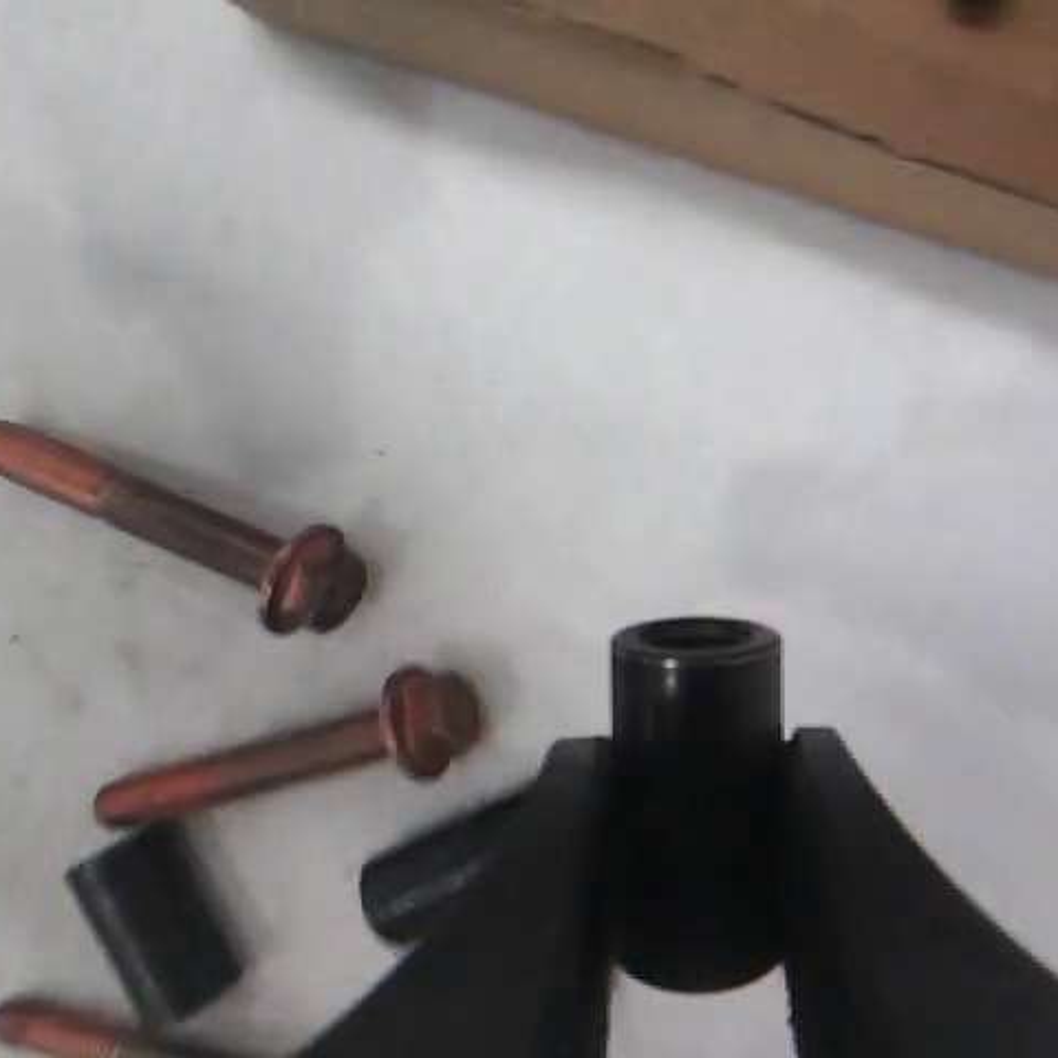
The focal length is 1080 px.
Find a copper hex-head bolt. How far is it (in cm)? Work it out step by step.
Pixel: (309, 578)
Edges: (31, 490), (360, 598)
Apparent span = √((360 − 31)² + (598 − 490)²) = 346 px
True span ≈ 5.5 cm
Depth = focal length × true span ÷ apparent span = 1080 × 5.5 ÷ 346 = 17.2 cm
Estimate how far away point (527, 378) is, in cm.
16.5
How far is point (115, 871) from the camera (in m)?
0.177
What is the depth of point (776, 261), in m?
0.158
